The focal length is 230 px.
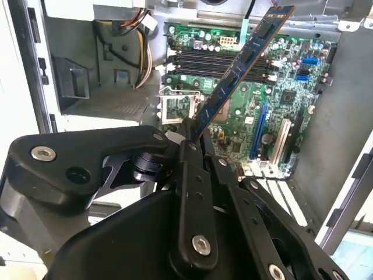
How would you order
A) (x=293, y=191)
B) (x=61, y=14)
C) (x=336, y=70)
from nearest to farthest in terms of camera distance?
(x=61, y=14) → (x=336, y=70) → (x=293, y=191)

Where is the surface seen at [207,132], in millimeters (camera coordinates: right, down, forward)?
(14, -5, 152)

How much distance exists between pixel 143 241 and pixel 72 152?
1.46 inches

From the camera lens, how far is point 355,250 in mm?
484

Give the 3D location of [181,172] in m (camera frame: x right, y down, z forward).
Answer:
(-0.002, 0.013, 0.093)

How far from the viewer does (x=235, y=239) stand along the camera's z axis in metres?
0.077

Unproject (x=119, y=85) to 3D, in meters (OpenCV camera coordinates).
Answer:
(-0.106, -0.088, 0.369)

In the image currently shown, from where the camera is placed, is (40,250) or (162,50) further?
(162,50)

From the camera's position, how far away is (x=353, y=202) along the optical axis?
0.847 ft

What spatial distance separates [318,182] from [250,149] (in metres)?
0.116

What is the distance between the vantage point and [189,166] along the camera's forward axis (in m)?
0.098

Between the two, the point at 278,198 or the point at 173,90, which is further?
the point at 278,198

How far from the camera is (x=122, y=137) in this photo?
9.6 cm

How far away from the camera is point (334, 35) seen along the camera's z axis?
329 millimetres

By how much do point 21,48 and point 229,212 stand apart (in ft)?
0.725

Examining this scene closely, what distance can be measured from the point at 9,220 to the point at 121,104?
0.741ft

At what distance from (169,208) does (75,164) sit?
0.034m

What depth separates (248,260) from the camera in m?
0.067

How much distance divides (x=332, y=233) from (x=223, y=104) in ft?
0.831

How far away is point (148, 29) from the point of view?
0.328 m

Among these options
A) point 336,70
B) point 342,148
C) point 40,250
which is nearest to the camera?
point 40,250

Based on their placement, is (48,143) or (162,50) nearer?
(48,143)

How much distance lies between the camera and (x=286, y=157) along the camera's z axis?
1.341ft
